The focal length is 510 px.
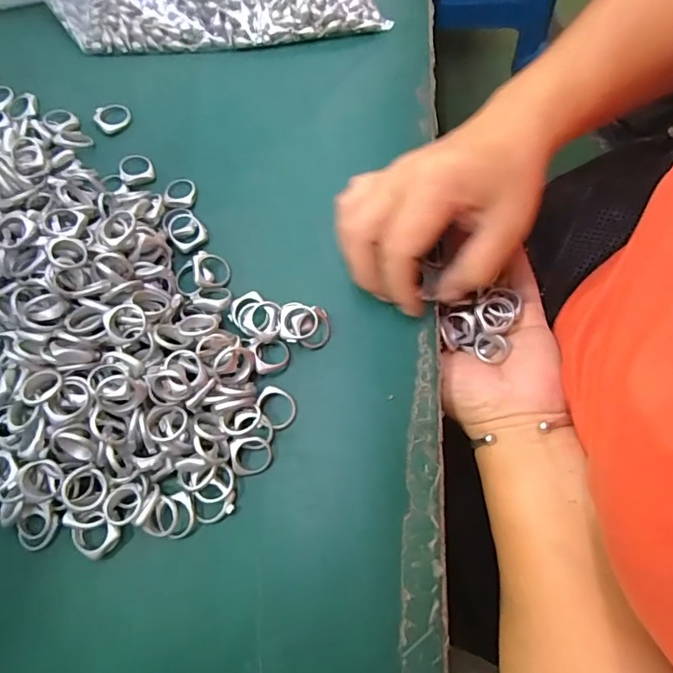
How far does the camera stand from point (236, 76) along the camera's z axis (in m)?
0.365

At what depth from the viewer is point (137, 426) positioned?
0.261m

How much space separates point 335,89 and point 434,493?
0.898 ft

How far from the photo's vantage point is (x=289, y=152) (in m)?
0.342

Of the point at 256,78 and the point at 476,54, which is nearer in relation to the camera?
the point at 256,78

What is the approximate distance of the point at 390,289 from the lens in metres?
0.277

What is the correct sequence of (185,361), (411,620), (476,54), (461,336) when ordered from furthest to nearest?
(476,54) > (461,336) > (185,361) > (411,620)

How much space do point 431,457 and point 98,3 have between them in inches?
15.59

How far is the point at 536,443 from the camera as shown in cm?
27.7

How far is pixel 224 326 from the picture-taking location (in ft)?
0.987

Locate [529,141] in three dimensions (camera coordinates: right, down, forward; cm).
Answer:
(9.9, -10.0, 26.1)

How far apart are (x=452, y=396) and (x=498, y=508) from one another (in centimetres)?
6.5

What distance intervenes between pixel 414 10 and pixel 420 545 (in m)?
0.358

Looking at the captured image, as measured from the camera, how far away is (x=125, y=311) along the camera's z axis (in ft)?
0.899

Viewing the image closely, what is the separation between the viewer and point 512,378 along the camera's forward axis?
11.62 inches

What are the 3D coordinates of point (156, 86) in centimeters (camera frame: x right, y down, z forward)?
(-12.8, -17.8, 36.5)

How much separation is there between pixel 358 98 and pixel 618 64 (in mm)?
157

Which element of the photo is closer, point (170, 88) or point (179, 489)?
point (179, 489)

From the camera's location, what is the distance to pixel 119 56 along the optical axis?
37.1 cm

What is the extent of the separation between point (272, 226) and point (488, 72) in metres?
1.087

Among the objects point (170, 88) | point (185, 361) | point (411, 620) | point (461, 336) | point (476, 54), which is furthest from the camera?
point (476, 54)

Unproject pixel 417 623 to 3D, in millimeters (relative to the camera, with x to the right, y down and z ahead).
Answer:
(40, 139, 249)
